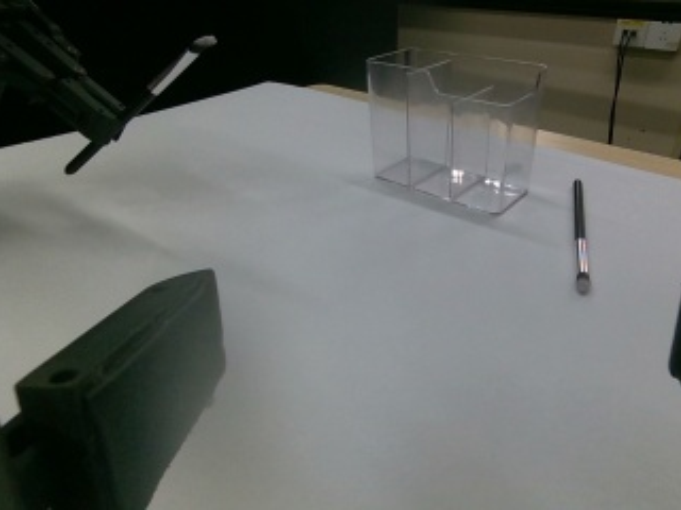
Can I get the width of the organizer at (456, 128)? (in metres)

Approximately 0.130 metres

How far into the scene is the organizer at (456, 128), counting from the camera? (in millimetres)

Approximately 335 millimetres

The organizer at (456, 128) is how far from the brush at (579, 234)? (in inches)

Approximately 4.5 inches

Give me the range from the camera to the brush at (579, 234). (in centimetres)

Approximately 32.0 centimetres

